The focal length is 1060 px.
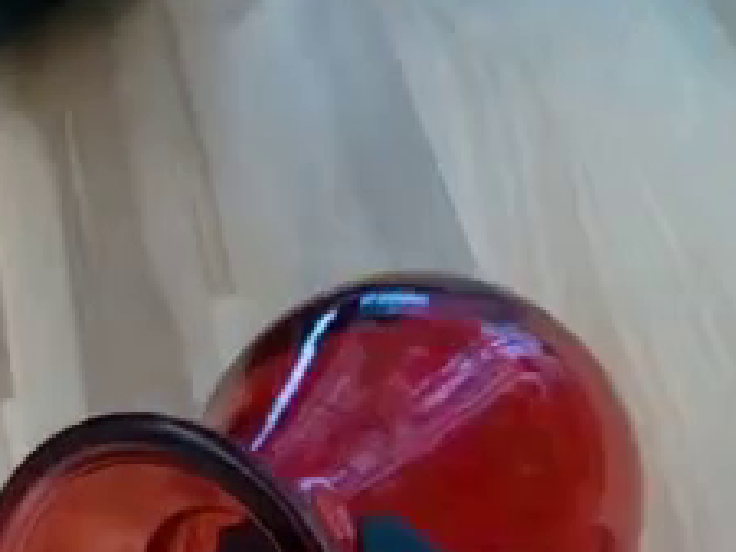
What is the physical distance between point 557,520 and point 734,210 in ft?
0.60

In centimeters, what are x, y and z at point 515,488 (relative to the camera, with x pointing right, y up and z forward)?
(1.8, -2.7, 13.7)

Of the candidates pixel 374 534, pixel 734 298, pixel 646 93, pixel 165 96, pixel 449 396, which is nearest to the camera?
pixel 374 534

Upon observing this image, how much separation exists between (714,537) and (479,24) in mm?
171

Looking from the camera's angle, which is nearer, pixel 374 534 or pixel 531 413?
pixel 374 534

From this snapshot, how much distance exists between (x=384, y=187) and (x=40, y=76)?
177mm

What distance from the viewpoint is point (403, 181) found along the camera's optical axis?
1.268ft

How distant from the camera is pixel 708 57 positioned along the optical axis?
32.1 cm

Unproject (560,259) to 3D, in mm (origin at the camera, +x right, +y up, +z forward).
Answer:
(53, 4, 310)

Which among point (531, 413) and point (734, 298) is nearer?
point (531, 413)

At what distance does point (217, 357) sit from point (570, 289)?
0.446 ft

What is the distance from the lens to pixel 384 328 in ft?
0.47

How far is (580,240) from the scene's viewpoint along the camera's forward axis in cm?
31.1

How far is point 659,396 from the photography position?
287mm

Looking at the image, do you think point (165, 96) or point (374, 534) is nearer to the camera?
point (374, 534)

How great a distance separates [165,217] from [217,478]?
1.051 feet

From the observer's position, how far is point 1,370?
410 mm

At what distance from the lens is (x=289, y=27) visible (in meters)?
0.43

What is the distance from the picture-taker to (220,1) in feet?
1.46

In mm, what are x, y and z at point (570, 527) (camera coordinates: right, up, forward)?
(26, -33, 141)

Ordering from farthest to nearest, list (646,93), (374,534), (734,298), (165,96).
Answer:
1. (165,96)
2. (646,93)
3. (734,298)
4. (374,534)

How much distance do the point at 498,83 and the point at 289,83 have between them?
107 mm

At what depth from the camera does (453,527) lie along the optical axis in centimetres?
13.0
